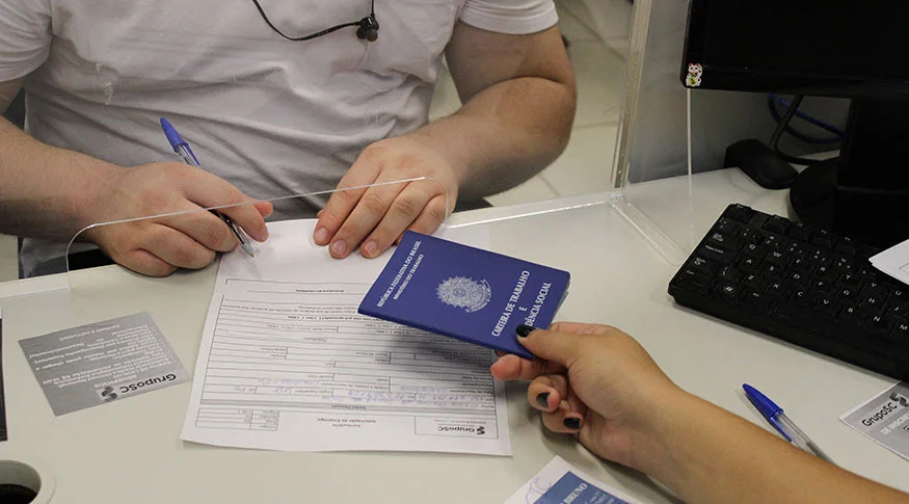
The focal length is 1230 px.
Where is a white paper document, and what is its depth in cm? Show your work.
Location: (333, 360)
Edges: (206, 325), (505, 409)
Apparent size = sqrt((505 - 206)^2 + (409 - 325)^2) = 311 px
Actual size: about 20.1 cm
Distance = focal length * actual size / apparent size = 1230 * 20.1 / 311 = 79.5 cm
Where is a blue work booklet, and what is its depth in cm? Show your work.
Location: (464, 293)
Edges: (375, 283), (560, 303)
Apparent size = sqrt((560 - 375)^2 + (303 - 283)^2) = 186 px
Actual size: about 12.2 cm
Distance = focal length * actual size / apparent size = 1230 * 12.2 / 186 = 80.7 cm
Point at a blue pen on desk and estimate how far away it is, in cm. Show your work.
Location: (194, 162)
Edges: (161, 117), (252, 256)
Apparent size = sqrt((252 - 161)^2 + (256 - 117)^2) = 166 px
Actual size: about 12.7 cm
Distance = focal length * actual size / apparent size = 1230 * 12.7 / 166 = 94.1 cm
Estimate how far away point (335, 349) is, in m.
0.813
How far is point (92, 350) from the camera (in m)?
0.808
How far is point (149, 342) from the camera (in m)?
0.817
